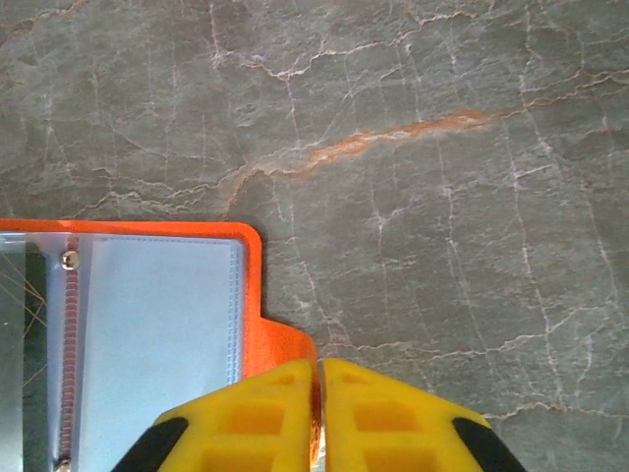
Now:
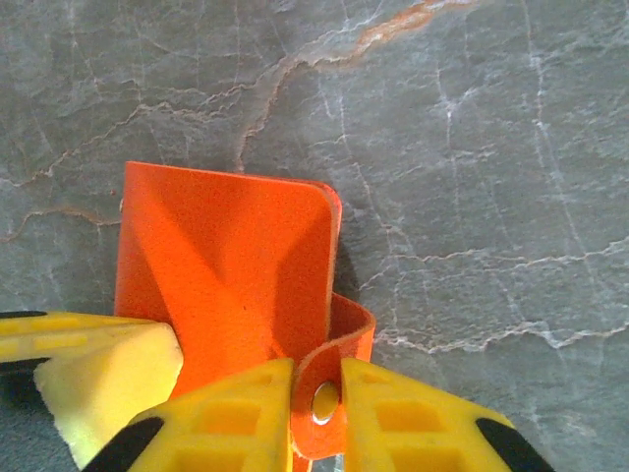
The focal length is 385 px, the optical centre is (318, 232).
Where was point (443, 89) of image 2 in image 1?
[376, 206]
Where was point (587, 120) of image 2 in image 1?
[486, 242]
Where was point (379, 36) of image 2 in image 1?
[325, 157]
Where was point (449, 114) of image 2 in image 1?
[380, 227]
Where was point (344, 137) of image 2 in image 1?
[293, 238]
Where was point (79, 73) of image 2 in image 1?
[52, 156]
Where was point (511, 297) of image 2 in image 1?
[429, 383]
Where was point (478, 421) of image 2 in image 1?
on the gripper
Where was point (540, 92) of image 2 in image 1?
[451, 216]
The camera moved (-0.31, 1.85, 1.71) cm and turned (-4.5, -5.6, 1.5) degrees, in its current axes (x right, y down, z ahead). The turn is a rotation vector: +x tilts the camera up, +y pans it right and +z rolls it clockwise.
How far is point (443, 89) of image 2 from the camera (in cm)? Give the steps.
Match in image 1: (376, 206)
Lens distortion: small
Without the rotation = (376, 206) rotated by (4.5, 5.6, -1.5) degrees = (415, 172)
Shift in y = 172 - 89 = 83 px
Pixels from centre = 172 - 232 = -60 px
Depth = (focal length * move down - pixels from centre * move ahead) / shift = (385 * 1.85 - (-60) * 1.71) / 83 = (712.25 - (-102.6)) / 83 = 814.85 / 83 = 9.8 cm
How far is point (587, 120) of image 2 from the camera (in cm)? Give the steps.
Match in image 1: (486, 242)
Lens distortion: small
Without the rotation = (486, 242) rotated by (4.5, 5.6, -1.5) degrees = (533, 206)
Shift in y = 206 - 120 = 86 px
Pixels from centre = 206 - 232 = -26 px
Depth = (focal length * move down - pixels from centre * move ahead) / shift = (385 * 1.85 - (-26) * 1.71) / 86 = (712.25 - (-44.46)) / 86 = 756.71 / 86 = 8.8 cm
